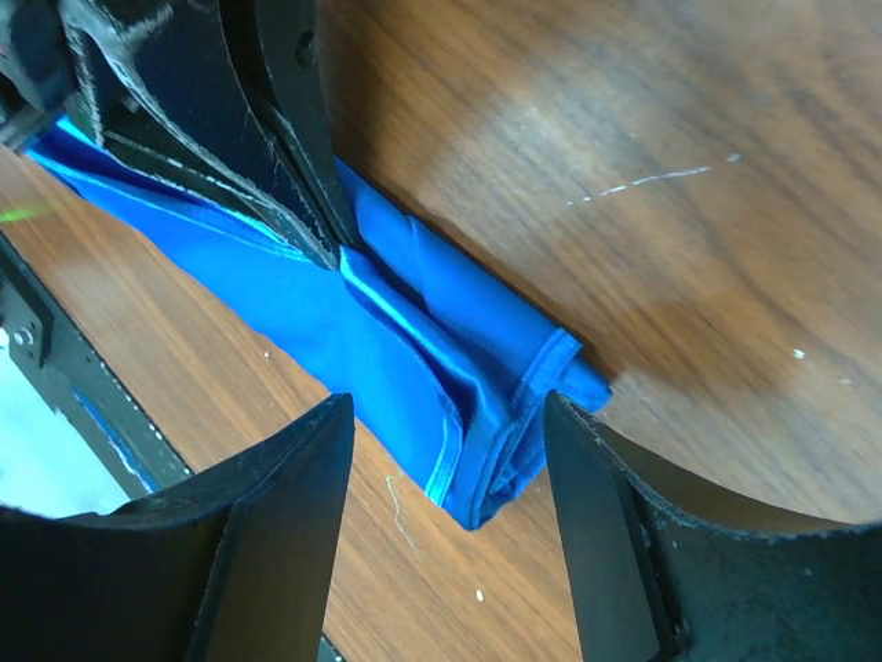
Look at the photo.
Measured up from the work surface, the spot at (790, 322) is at 0.0 cm.
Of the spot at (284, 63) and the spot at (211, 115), the spot at (211, 115) is higher.
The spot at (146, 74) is 9.1 cm above the work surface.
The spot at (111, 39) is 9.7 cm above the work surface.
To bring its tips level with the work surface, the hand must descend 4.4 cm.
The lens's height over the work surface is 15.0 cm.
